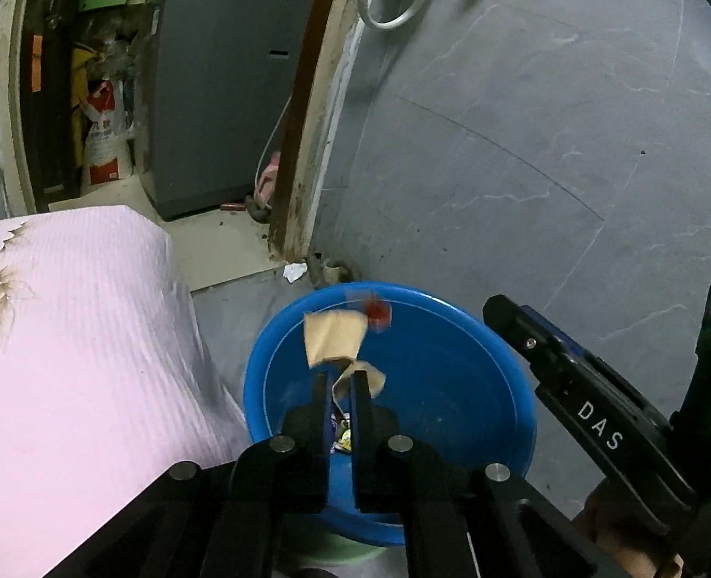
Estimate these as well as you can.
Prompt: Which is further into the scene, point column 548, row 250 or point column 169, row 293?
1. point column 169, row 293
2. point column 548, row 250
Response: 2. point column 548, row 250

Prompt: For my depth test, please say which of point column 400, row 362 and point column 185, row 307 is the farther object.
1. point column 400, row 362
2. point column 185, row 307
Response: 1. point column 400, row 362

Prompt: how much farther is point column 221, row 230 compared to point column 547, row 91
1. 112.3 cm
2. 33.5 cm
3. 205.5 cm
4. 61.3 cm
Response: 4. 61.3 cm

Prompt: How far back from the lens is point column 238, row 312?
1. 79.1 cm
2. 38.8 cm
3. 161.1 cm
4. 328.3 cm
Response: 1. 79.1 cm

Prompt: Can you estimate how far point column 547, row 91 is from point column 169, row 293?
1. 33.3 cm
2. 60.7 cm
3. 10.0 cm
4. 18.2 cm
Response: 2. 60.7 cm

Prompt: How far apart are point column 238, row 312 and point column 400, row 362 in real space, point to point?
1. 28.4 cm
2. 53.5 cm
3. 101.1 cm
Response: 2. 53.5 cm

